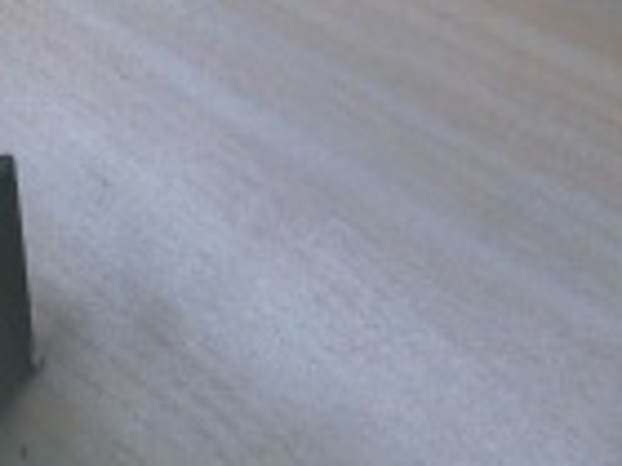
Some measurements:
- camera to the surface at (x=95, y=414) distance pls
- 10.2 centimetres
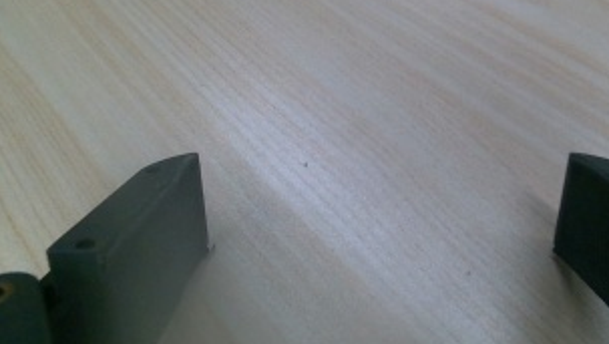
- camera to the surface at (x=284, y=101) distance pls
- 12.2 centimetres
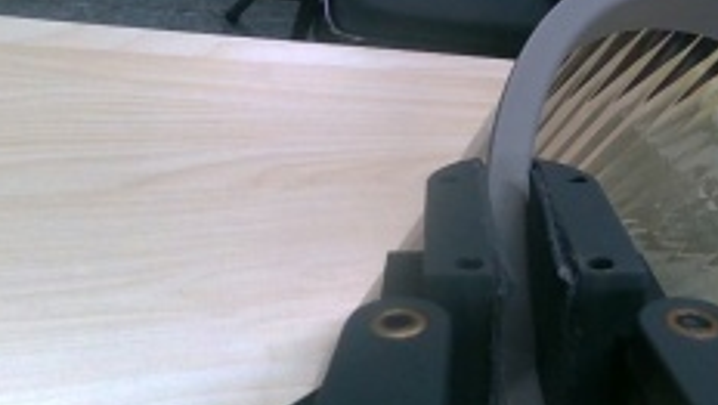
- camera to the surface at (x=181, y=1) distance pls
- 128.5 centimetres
